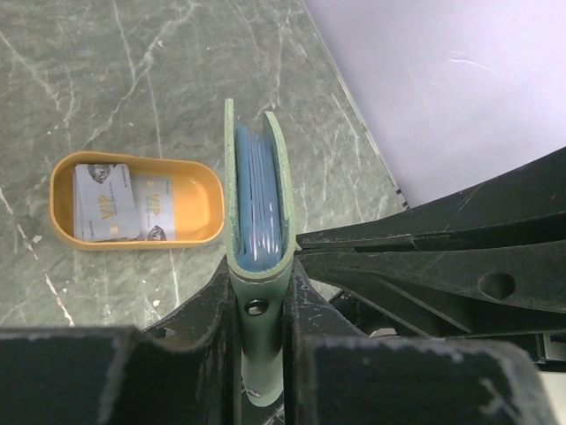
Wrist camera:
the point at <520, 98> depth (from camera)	61.3 cm
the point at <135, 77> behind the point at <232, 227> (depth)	40.9 cm
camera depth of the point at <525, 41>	57.9 cm
